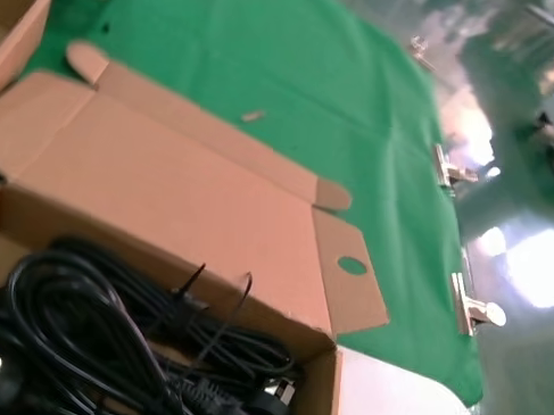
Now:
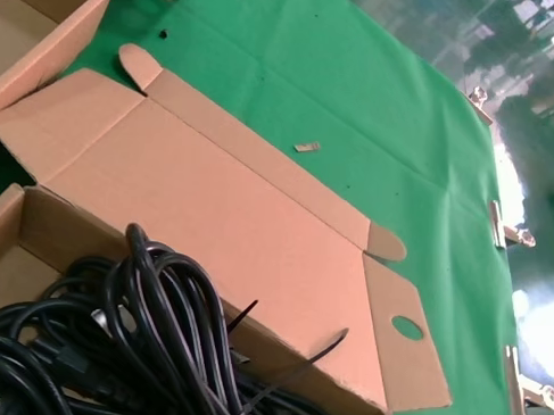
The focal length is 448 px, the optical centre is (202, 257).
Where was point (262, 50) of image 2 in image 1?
[202, 30]
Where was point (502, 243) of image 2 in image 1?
[446, 183]
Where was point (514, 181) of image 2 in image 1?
[481, 120]
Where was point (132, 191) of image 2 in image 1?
[92, 176]
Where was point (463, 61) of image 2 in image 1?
[419, 8]
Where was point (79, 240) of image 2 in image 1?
[51, 224]
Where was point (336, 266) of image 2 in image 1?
[285, 220]
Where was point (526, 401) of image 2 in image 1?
[472, 319]
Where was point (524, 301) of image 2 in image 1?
[498, 236]
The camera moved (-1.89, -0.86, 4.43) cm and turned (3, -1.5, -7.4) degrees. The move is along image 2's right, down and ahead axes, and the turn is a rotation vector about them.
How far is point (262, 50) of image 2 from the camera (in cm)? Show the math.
In image 1: (202, 30)
Lens distortion: small
With the camera's turn undone = (202, 30) rotated by (-3, 1.5, 7.4) degrees = (241, 61)
Disparity in x = 241 - 262 = -21 px
Pixels from centre = 241 - 202 = 39 px
Depth = (focal length * move right - pixels from centre * move ahead) / disparity = (448 * (-1.89) - 39 * 4.43) / (-21) = (-846.72 - 172.77) / (-21) = -1019.49 / (-21) = 48.5 cm
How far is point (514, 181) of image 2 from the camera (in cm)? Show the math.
In image 1: (481, 120)
Lens distortion: small
With the camera's turn undone = (481, 120) rotated by (-3, 1.5, 7.4) degrees = (508, 181)
Disparity in x = 508 - 514 = -6 px, too small to triangulate
Estimated depth ≈ 257.8 cm
